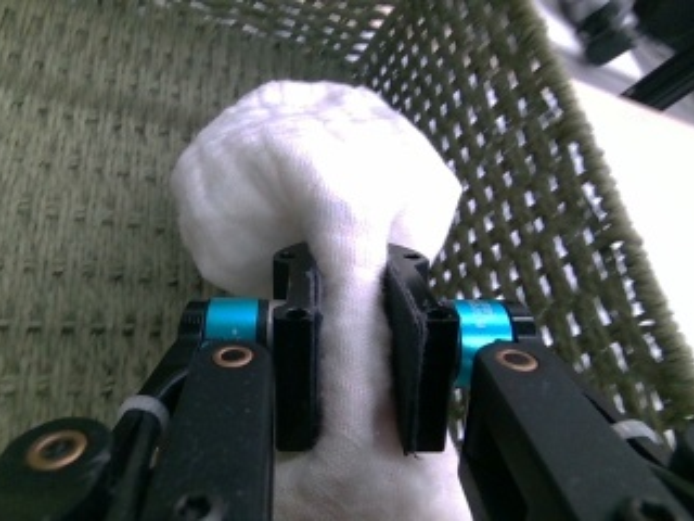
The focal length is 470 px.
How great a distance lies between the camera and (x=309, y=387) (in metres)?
0.081

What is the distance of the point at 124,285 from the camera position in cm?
17.8

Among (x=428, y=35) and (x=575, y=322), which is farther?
(x=428, y=35)

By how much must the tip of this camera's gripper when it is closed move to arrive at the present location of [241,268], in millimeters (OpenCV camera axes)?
(-30, -4, 23)

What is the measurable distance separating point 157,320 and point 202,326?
110 millimetres

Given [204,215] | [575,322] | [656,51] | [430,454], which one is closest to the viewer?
[430,454]

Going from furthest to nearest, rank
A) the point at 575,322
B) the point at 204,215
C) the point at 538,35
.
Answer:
the point at 538,35 > the point at 575,322 > the point at 204,215

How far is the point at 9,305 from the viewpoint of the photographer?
0.508 feet

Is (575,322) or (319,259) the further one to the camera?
(575,322)

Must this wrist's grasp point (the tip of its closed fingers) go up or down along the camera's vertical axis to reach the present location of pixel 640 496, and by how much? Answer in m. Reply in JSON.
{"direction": "down", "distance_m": 0.017}

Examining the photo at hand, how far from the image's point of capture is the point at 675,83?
4.367 ft

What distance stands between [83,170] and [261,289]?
111mm

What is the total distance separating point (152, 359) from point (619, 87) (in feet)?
8.381

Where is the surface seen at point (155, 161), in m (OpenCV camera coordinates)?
(-0.088, -0.045, 0.208)

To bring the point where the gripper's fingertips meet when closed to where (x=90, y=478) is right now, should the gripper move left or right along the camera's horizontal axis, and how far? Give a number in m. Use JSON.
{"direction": "left", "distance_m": 0.026}

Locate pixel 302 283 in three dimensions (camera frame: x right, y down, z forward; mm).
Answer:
(-9, 4, 90)

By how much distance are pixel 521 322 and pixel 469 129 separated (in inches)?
5.80

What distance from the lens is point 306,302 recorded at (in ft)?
0.273

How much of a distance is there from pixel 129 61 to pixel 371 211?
18.6cm

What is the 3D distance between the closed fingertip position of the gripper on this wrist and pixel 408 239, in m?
0.029

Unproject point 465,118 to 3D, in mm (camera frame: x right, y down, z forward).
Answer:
(52, -64, 216)

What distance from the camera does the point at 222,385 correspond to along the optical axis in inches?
2.44

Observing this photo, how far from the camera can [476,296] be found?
0.198 meters

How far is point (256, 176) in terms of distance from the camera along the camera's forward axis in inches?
4.89

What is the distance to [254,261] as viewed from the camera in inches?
5.28

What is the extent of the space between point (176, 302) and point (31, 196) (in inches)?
2.81

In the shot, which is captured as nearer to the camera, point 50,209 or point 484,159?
point 50,209
